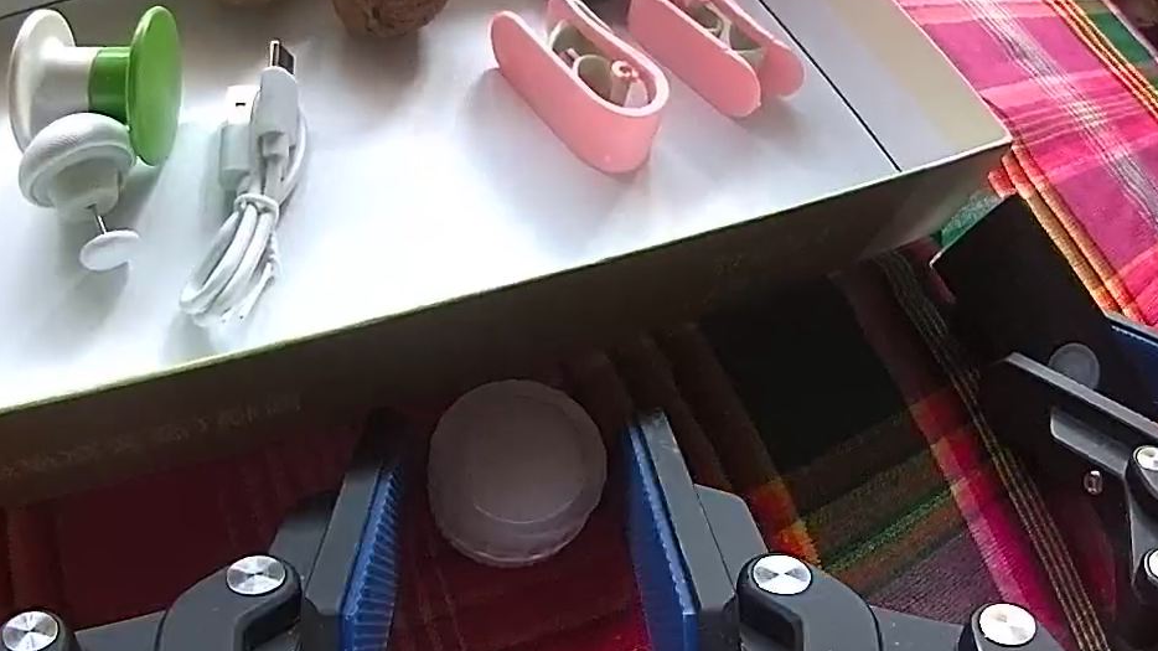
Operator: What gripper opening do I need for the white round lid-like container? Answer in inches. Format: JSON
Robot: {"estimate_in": 1.1}
